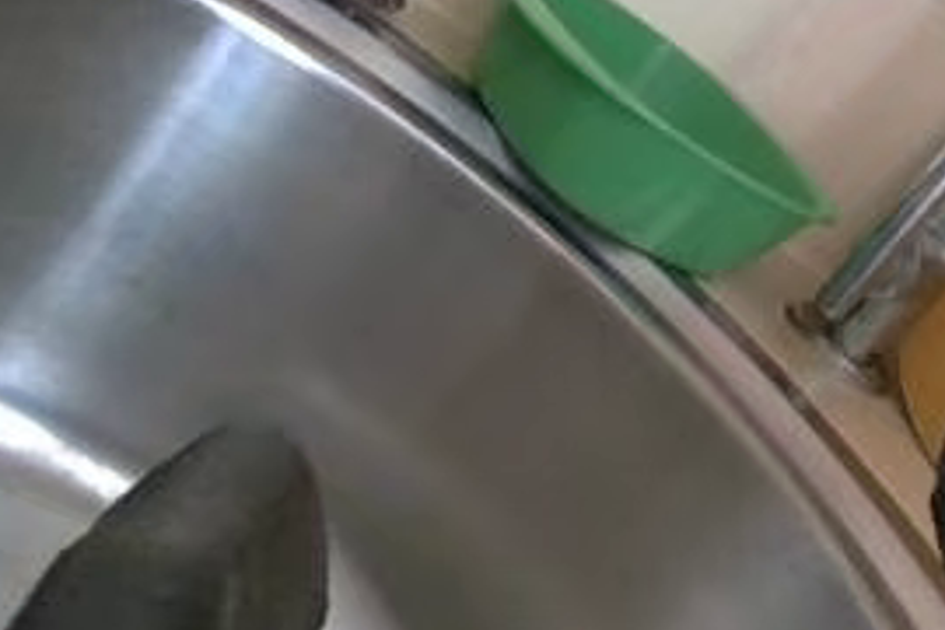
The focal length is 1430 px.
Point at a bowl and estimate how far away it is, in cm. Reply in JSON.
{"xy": [614, 117], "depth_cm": 42.3}
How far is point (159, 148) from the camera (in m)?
0.403
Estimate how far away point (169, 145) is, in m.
0.404
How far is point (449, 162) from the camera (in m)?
0.432
